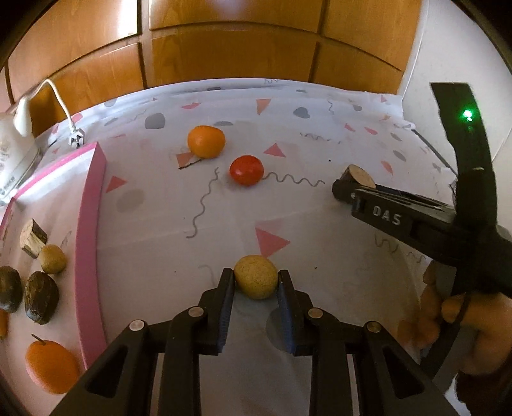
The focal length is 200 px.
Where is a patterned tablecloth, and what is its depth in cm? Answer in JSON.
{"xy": [336, 243], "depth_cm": 14.7}
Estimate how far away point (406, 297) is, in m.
0.118
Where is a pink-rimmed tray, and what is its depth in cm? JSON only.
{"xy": [91, 224], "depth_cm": 11.8}
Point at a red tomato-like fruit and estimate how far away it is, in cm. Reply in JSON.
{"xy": [246, 170], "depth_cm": 16.5}
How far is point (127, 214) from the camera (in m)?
0.144
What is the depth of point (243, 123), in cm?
25.0
